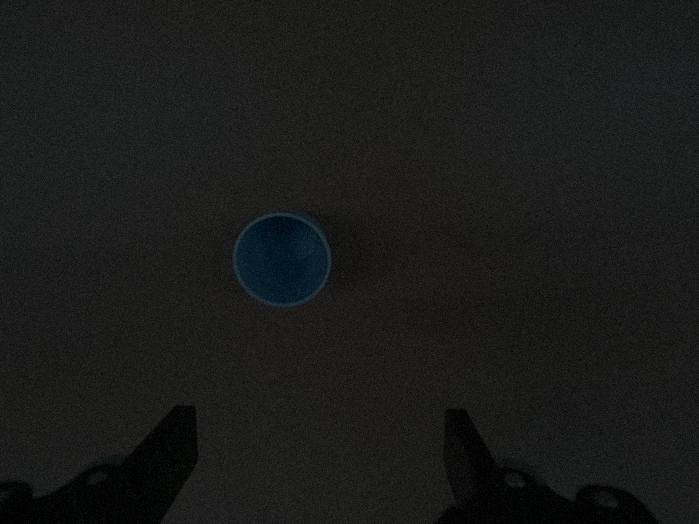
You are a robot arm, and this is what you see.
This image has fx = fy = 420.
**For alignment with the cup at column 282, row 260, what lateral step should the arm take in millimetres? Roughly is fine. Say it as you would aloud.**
left by fifty-nine millimetres

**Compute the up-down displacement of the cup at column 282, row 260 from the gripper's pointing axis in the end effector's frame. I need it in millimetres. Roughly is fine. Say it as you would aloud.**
up by thirty-one millimetres

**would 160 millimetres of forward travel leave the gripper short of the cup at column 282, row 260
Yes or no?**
yes

